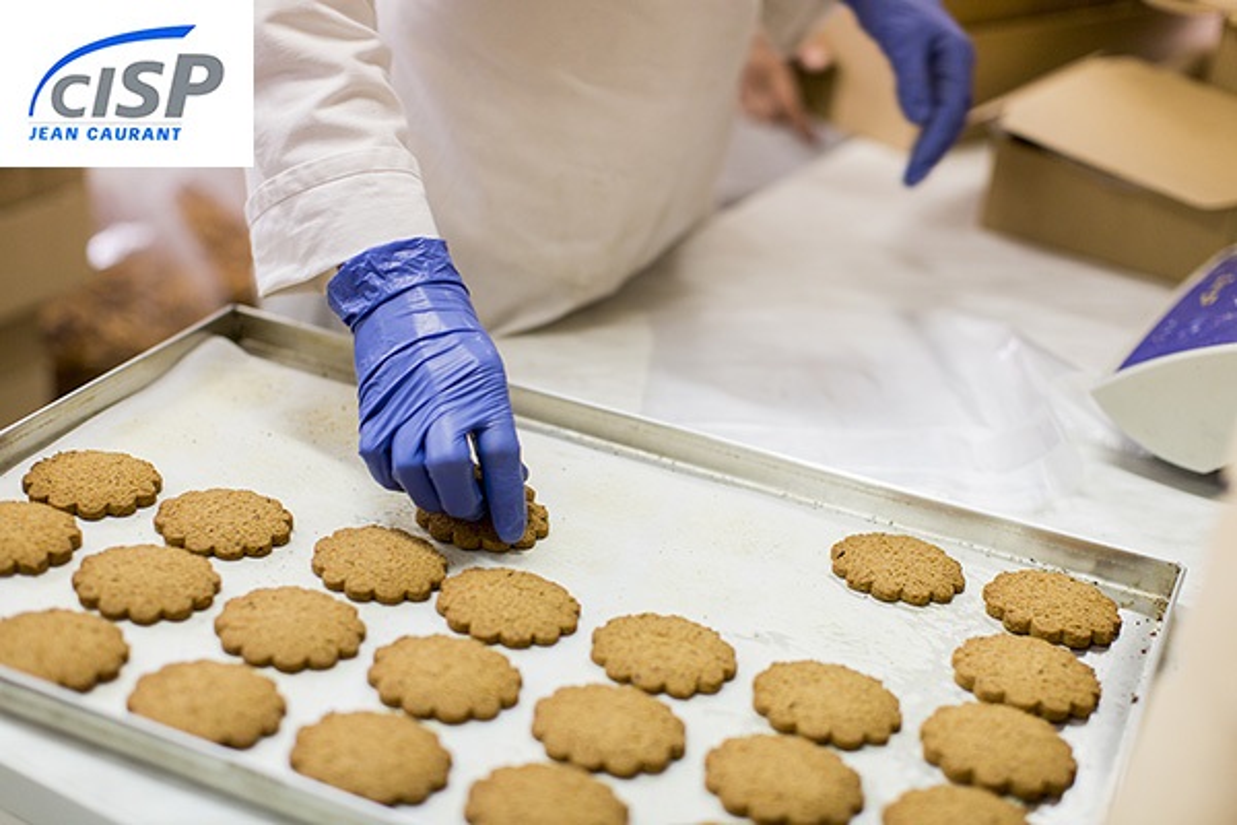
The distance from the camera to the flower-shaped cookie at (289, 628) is 39.7 inches.
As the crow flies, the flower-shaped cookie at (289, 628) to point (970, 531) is 15.7 inches.
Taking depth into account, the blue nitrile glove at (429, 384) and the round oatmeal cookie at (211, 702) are 8.8 inches apart.
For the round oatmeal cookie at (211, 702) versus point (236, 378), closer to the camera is the round oatmeal cookie at (211, 702).
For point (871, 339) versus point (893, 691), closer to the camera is point (893, 691).
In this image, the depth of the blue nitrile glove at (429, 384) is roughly 42.8 inches.
